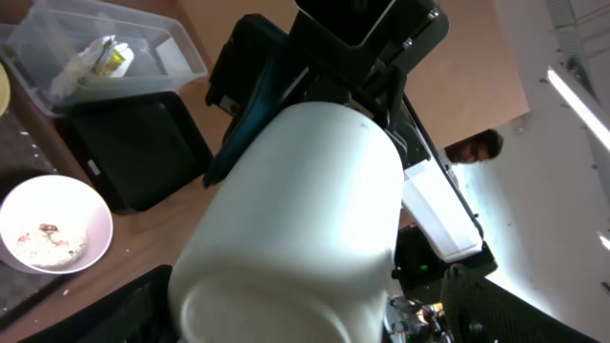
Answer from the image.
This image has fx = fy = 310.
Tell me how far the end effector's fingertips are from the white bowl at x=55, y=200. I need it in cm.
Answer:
44.2cm
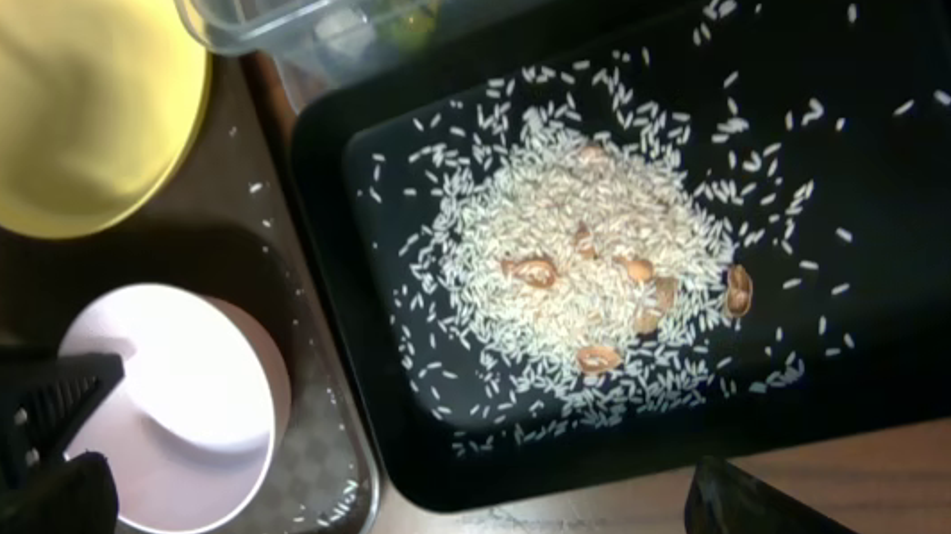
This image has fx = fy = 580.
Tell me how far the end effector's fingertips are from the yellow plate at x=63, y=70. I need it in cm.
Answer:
32.2cm
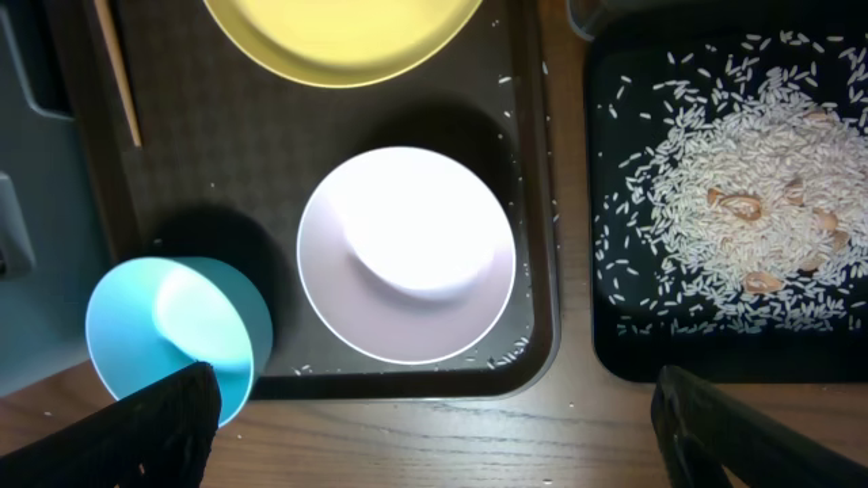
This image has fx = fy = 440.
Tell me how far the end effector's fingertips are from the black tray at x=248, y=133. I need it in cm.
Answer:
24.7cm
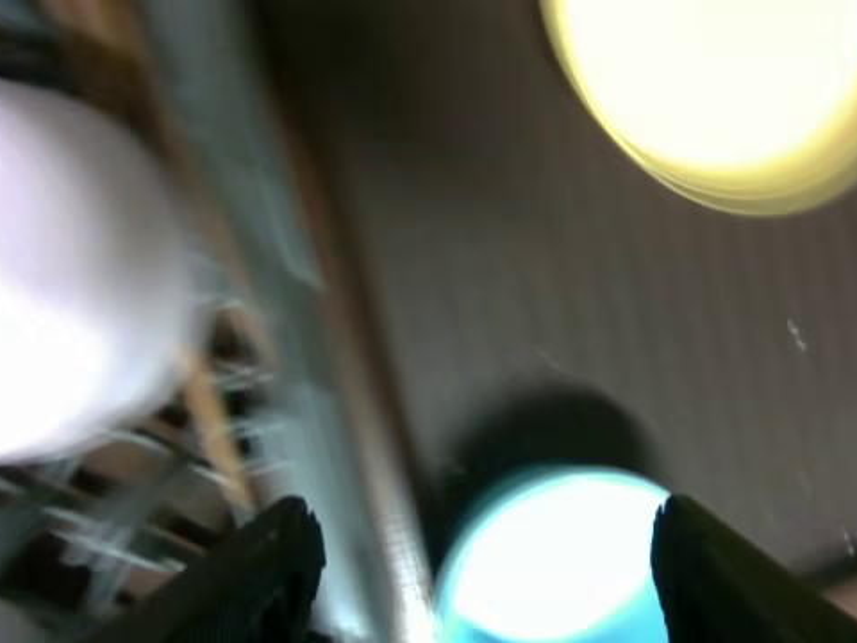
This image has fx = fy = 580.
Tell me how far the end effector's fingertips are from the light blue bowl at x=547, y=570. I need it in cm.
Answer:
19.5cm
